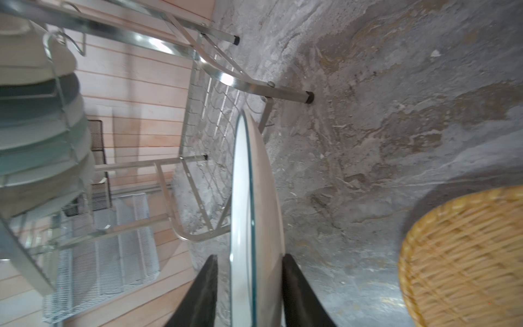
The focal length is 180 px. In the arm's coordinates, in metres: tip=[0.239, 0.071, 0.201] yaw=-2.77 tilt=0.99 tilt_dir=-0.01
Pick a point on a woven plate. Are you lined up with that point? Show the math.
Woven plate: pixel (460, 265)
Going straight down, the gripper lands at: (383, 192)
Error right in the picture ≈ 0.061 m
Error up in the picture ≈ -0.042 m
Picture right, in the arm's axes = (cos(yaw), sin(yaw)) = (cos(-2.77), sin(-2.77)) = (-0.932, -0.363)
Picture up, in the arm's axes = (-sin(yaw), cos(yaw)) = (0.363, -0.932)
Move = error right × picture right + error up × picture up = 0.061 × (-0.932, -0.363) + (-0.042) × (0.363, -0.932) = (-0.072, 0.017) m
Target = tip + move = (0.239, 0.071) + (-0.072, 0.017) = (0.167, 0.088) m
Distance to move = √((-0.072)² + 0.017²) = 0.074 m
Lined up (within 0.02 m)? 0.074 ≥ 0.02, so no
